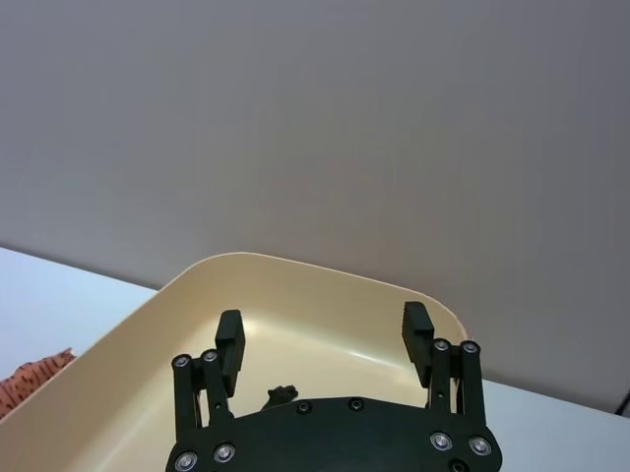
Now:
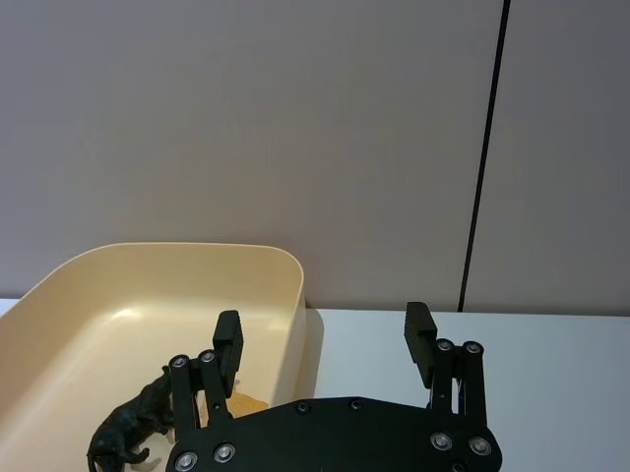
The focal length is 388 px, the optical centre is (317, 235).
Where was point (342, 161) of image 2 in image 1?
[541, 219]
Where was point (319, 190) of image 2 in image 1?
[501, 244]
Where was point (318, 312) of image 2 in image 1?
hidden
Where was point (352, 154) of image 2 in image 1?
[558, 214]
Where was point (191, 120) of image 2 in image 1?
[382, 142]
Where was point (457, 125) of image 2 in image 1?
out of view
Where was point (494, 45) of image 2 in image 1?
out of view
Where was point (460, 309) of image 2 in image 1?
[624, 413]
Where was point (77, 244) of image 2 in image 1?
[207, 243]
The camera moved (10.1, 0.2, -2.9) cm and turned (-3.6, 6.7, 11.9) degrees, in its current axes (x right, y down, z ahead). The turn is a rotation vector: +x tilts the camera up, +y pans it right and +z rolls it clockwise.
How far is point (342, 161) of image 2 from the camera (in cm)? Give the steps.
Match in image 1: (541, 219)
Lens distortion: small
With the camera's turn undone = (541, 219) rotated by (3.6, -6.7, -11.9) degrees = (476, 157)
Shift in x = 476 - 342 = 134 px
Pixels from centre = 476 - 317 = 159 px
Depth = (focal length * move right - pixels from centre * move ahead) / shift = (388 * 10.1 - 159 * (-2.9)) / 134 = (3918.8 - (-461.1)) / 134 = 4379.9 / 134 = 32.7 cm
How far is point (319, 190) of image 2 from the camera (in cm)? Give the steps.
Match in image 1: (501, 244)
Lens distortion: small
With the camera's turn undone = (501, 244) rotated by (3.6, -6.7, -11.9) degrees = (444, 188)
Shift in x = 444 - 319 = 125 px
Pixels from centre = 444 - 317 = 127 px
Depth = (focal length * move right - pixels from centre * move ahead) / shift = (388 * 10.1 - 127 * (-2.9)) / 125 = (3918.8 - (-368.3)) / 125 = 4287.1 / 125 = 34.3 cm
